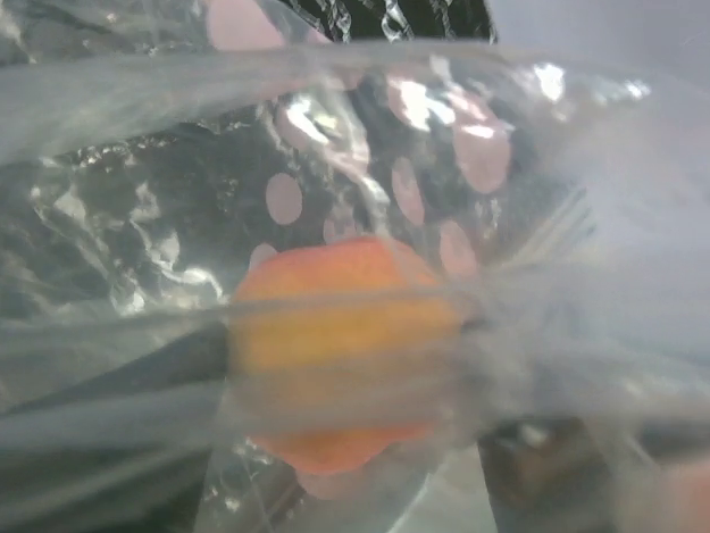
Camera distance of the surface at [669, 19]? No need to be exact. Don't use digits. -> sixteen inches
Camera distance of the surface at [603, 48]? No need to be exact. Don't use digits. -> eighteen inches
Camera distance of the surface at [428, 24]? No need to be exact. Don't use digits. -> sixteen inches
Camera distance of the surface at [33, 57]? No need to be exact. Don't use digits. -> ten inches
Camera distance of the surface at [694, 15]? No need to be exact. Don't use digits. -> fifteen inches
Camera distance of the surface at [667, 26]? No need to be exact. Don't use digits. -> sixteen inches
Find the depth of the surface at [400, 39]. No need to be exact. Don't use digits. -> fifteen inches
